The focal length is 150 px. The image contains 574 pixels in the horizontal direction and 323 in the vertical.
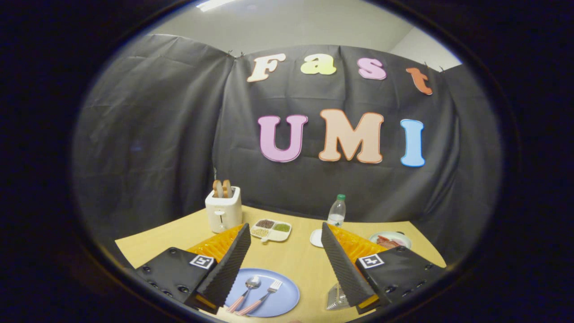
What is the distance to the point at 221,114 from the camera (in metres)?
0.934

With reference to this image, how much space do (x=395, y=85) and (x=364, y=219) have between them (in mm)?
943

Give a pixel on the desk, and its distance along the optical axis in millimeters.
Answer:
(296, 258), 385 millimeters

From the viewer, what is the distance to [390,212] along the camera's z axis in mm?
634

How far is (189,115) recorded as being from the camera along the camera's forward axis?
28.96 inches

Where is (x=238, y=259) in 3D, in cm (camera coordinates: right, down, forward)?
(-4.1, 8.5, 9.0)

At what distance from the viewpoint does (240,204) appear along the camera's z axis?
1.833ft

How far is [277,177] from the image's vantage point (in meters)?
0.832

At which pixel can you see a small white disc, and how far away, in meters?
[316,237], 0.502 meters

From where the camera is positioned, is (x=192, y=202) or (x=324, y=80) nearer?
(x=324, y=80)

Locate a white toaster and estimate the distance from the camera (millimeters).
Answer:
[223,208], 472 millimeters

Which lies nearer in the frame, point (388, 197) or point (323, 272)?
point (323, 272)

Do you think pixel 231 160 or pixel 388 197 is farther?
pixel 231 160

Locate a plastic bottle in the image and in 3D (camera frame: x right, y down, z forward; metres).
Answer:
(337, 211), at (0.169, 0.179, 0.483)

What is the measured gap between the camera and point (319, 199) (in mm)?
769

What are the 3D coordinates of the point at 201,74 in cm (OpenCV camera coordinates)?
(-65.8, -79.5, 71.3)

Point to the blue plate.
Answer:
(287, 298)

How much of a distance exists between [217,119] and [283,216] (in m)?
0.882

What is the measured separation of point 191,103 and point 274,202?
0.929 metres

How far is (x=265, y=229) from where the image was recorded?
535 mm

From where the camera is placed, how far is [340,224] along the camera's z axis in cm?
47.9

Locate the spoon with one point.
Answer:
(245, 292)

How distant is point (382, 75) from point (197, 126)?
4.194 feet
